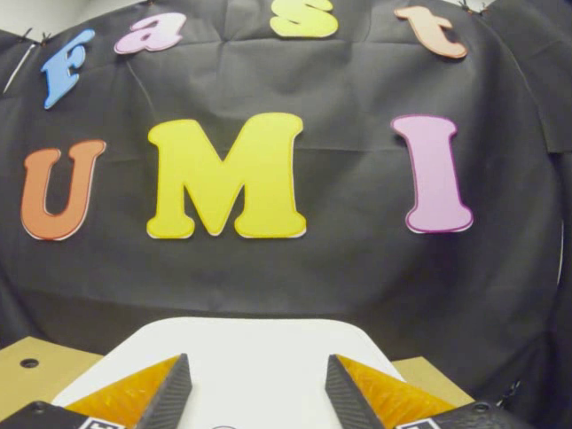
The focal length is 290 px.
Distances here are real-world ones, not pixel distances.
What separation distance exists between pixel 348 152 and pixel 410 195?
162 millimetres

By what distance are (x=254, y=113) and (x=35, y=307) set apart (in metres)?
0.828

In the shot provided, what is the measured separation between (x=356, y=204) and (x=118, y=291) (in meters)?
0.562

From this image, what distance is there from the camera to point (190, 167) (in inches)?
22.48

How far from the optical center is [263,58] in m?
0.612

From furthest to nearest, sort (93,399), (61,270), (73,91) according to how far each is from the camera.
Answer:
(73,91) > (61,270) > (93,399)

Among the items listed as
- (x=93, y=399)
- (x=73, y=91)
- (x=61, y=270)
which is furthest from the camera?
(x=73, y=91)

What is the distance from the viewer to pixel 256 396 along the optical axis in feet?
0.448

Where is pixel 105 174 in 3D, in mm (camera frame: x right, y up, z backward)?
(-419, 120, -566)

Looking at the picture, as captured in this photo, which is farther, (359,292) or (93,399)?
(359,292)

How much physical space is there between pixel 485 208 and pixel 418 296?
28.7cm

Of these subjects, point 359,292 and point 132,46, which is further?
point 132,46

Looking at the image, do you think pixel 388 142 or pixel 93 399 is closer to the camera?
pixel 93 399

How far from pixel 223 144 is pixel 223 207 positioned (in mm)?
154

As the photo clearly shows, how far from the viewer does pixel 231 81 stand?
60.1cm

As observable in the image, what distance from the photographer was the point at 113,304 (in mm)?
536

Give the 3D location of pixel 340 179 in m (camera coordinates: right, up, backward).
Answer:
(0.110, 0.082, -0.570)

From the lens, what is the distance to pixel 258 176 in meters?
0.569

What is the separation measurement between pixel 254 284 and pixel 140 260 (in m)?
0.260

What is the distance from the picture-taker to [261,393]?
141 millimetres

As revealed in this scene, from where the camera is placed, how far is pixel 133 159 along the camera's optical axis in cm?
57.5

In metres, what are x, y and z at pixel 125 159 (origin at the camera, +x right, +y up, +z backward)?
(-0.365, 0.153, -0.573)

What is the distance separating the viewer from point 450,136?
552 mm
